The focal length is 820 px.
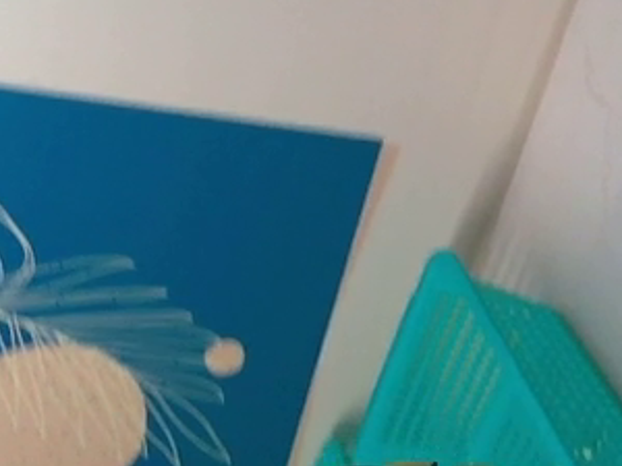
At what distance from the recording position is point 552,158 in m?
0.65

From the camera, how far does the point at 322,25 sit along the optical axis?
0.60m

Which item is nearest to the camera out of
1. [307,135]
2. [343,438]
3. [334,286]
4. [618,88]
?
[618,88]

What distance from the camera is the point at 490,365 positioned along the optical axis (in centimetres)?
66.1

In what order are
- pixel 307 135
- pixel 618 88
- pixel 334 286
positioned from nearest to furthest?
pixel 618 88
pixel 307 135
pixel 334 286

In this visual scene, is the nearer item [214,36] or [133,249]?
[214,36]

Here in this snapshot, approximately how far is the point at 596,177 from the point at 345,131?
0.655 feet

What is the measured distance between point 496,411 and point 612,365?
0.505 feet

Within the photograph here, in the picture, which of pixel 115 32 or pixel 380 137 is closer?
pixel 115 32

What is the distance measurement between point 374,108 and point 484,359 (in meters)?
0.22

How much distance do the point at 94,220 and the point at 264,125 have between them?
0.480 ft

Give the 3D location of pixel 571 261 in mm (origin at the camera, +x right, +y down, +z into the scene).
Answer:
(201, 23, 612)

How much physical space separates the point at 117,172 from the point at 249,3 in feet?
0.53

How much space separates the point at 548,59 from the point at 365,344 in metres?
0.31

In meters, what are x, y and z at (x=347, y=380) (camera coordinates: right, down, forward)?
(0.037, 0.141, 0.792)

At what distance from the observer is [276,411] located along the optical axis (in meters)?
0.79

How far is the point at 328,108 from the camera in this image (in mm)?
639

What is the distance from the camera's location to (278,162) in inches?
25.71

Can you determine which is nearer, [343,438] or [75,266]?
[75,266]

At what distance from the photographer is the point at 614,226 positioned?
0.56 m

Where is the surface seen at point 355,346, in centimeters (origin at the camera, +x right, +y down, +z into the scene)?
(4.3, 10.7, 77.2)

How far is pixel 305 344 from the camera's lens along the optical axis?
757mm

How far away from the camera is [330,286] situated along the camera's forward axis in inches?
28.69
